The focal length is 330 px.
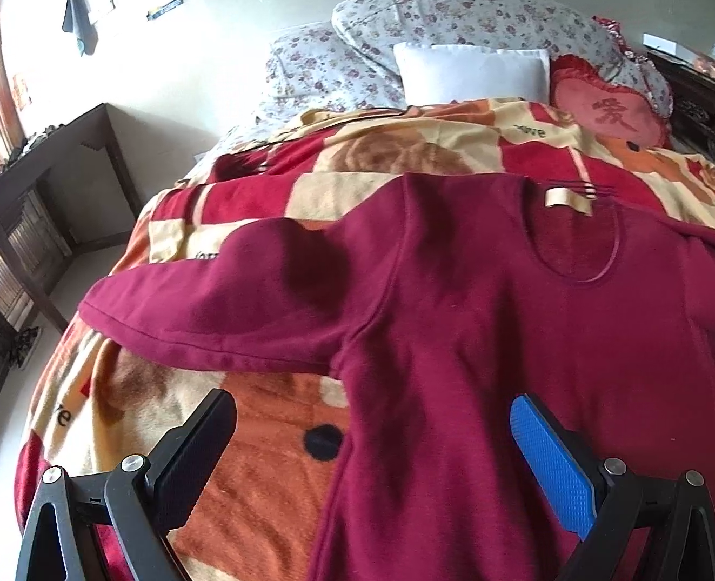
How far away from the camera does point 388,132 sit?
0.41 metres

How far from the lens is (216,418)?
0.306 ft

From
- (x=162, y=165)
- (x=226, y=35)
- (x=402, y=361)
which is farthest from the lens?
(x=162, y=165)

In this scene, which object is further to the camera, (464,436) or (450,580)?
(464,436)

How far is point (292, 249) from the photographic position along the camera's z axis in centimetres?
25.7

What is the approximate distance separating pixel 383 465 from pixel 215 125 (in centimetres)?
148.4

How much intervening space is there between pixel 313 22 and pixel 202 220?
875 mm

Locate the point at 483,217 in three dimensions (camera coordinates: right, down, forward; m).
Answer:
(0.111, -0.065, 0.271)

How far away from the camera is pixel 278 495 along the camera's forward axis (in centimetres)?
17.3

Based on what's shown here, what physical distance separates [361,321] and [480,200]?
0.15m

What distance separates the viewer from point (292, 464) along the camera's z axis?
0.19 metres

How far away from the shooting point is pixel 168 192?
0.39 metres

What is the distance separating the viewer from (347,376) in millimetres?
201

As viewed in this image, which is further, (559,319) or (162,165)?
(162,165)

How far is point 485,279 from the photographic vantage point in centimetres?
24.8

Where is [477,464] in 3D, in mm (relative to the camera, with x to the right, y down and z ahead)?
(64, 94, 152)

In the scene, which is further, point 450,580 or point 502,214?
point 502,214

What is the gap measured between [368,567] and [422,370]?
126 millimetres

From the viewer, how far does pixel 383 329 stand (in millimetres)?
228

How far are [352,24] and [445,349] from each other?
92.5cm

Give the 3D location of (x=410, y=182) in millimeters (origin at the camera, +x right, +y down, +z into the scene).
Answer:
(45, -93, 271)

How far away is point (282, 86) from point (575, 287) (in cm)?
89.3

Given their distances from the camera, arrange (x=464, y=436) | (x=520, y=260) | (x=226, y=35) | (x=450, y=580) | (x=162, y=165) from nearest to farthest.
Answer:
(x=450, y=580) → (x=464, y=436) → (x=520, y=260) → (x=226, y=35) → (x=162, y=165)
